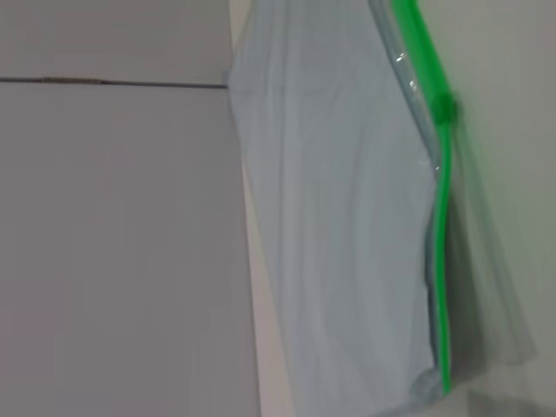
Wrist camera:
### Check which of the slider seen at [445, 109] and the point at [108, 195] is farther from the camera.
the point at [108, 195]

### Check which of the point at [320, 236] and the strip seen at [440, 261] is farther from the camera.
the point at [320, 236]

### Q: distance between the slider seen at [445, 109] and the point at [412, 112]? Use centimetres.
around 2.2 cm

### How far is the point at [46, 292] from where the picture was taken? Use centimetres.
around 39.5 cm

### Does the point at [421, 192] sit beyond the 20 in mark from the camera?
no

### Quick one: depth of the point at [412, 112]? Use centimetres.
around 22.4 cm

